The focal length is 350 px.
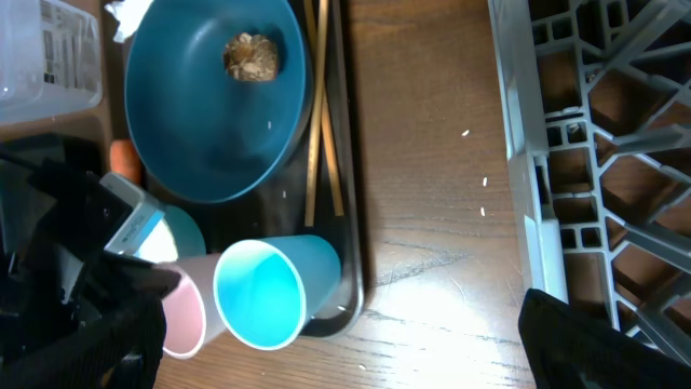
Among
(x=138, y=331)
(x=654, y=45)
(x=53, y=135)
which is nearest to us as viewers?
(x=138, y=331)

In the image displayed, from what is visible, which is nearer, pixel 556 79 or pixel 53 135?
pixel 556 79

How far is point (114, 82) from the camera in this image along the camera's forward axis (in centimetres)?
41.8

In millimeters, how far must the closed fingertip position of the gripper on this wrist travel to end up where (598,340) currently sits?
57

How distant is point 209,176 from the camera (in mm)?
340

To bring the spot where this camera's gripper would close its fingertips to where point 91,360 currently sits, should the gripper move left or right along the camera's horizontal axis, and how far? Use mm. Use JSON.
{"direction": "left", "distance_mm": 47}

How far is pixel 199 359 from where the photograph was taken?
1.272 ft

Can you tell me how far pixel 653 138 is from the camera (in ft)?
0.598

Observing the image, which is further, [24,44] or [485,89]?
[24,44]

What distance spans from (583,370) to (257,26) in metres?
0.336

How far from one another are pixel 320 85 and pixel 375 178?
3.50 inches

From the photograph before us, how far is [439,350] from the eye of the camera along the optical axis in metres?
0.281

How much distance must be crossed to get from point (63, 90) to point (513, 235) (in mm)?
479

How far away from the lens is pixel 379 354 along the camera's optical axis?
30.2cm

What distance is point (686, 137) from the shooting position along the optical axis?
16.3cm

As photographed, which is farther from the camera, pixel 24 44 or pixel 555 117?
pixel 24 44

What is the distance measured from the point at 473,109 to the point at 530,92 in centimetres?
10.6

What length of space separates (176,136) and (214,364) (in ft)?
0.812

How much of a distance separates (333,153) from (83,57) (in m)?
0.341

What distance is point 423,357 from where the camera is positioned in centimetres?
28.6

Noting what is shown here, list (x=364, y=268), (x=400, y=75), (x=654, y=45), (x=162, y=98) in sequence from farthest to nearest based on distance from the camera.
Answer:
1. (x=162, y=98)
2. (x=364, y=268)
3. (x=400, y=75)
4. (x=654, y=45)

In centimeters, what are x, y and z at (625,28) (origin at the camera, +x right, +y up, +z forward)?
(16.9, 9.8, 20.7)

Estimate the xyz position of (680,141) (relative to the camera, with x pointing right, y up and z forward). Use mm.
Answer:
(161, 25, 165)

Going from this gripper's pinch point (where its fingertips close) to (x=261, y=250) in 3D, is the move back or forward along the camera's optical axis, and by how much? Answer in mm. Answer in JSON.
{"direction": "forward", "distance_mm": 163}

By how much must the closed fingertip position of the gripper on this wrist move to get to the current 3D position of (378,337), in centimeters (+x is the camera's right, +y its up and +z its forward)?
(3.1, -9.0, 20.7)

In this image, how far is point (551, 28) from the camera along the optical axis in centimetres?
22.2

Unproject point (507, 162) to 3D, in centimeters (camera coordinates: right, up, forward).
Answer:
(12.0, 2.2, 25.3)
